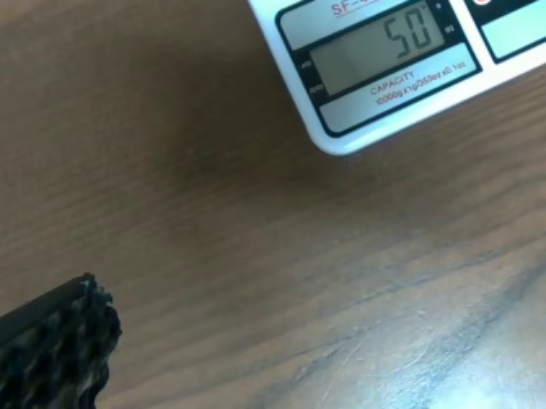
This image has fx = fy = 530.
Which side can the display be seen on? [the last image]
right
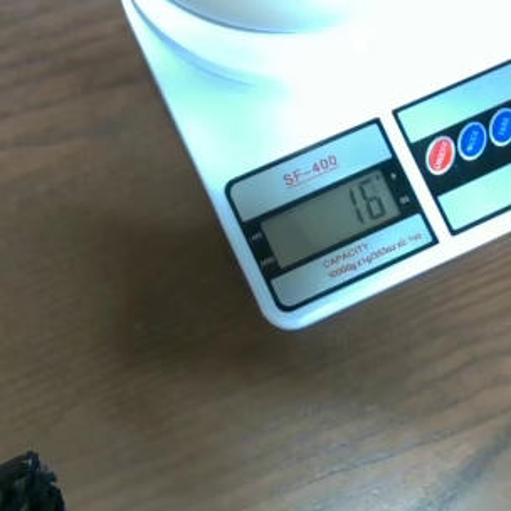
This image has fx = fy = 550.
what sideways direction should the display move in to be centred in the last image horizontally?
left
